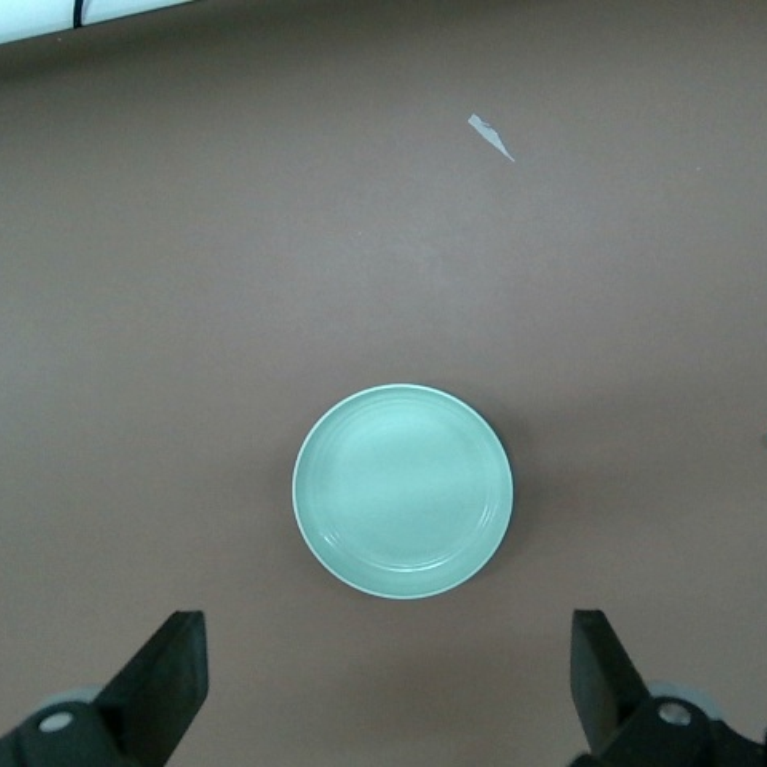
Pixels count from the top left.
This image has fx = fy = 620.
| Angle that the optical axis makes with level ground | 82 deg |
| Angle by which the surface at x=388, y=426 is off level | 2 deg |
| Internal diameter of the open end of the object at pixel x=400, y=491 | 0.186 m |
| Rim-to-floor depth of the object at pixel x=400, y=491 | 0.019 m |
